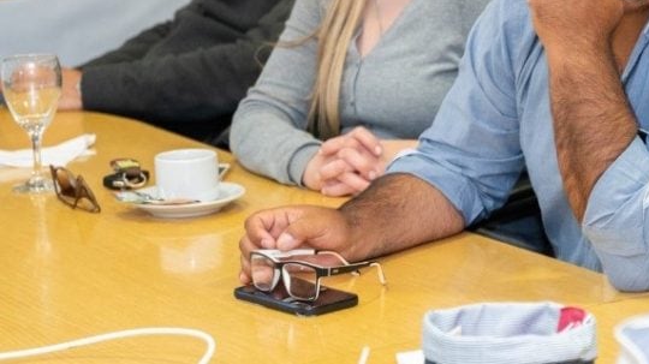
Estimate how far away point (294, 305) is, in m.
3.04
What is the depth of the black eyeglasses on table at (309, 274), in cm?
314.7
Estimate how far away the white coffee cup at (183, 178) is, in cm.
387.2
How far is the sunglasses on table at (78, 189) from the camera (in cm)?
394.5
